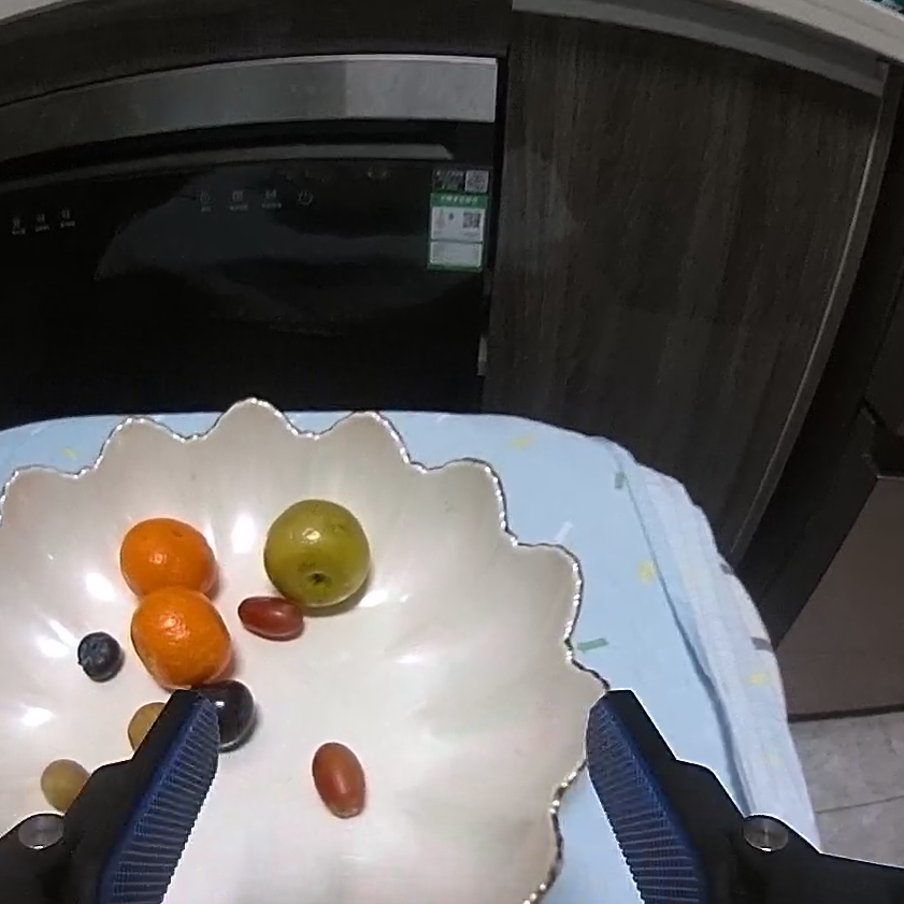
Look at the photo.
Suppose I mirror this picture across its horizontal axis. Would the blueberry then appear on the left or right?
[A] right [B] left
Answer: B
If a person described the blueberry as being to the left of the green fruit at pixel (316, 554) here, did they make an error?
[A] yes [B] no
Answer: B
